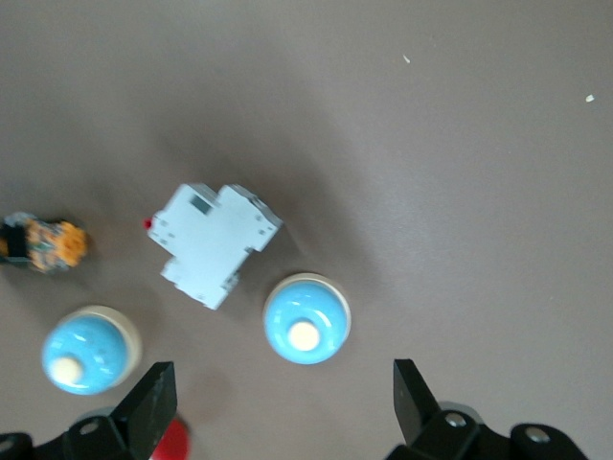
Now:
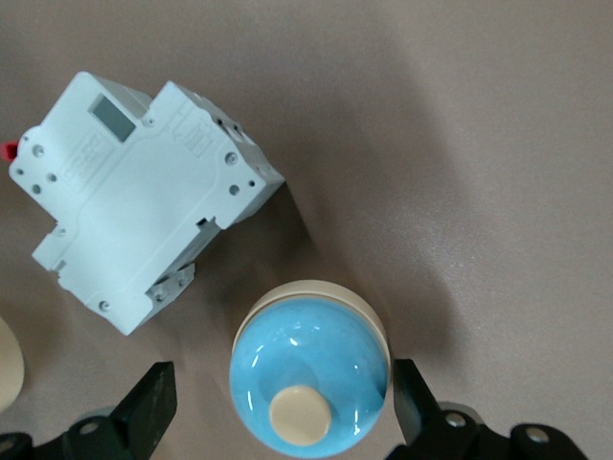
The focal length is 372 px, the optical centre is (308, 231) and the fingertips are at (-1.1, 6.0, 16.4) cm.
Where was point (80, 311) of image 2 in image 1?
[180, 303]
